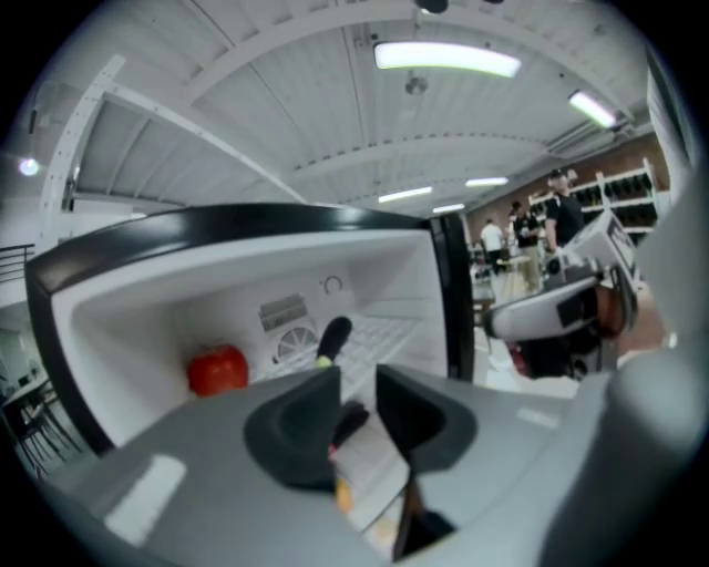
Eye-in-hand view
<question>What's the range from the camera to the surface at <454, 150>? Measure in millimetres. Format: JSON</question>
<answer>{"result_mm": 2199}</answer>
<question>Report the depth value at the surface at <434, 387>. Measure in millimetres. Format: JSON</question>
<answer>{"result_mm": 71}</answer>
<question>The dark eggplant at <334, 338>: more than 100 millimeters from the lens or not? Format: JSON</question>
<answer>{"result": true}</answer>
<question>How far is it from the surface at <300, 171> over to the dark eggplant at <334, 338>? Measure in millimetres. Format: JSON</question>
<answer>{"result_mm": 2754}</answer>
<question>how much farther is the surface at <470, 228> compared to the surface at <280, 254>
Measure in millimetres. Format: JSON</question>
<answer>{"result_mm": 5638}</answer>
<question>is the red tomato at <218, 369> more distant from the lens than the surface at <300, 171>
Format: JSON</question>
<answer>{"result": false}</answer>
<question>Can you tell how far the surface at <437, 195> is from the camera? Measure in millimetres. Format: JSON</question>
<answer>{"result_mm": 4415}</answer>
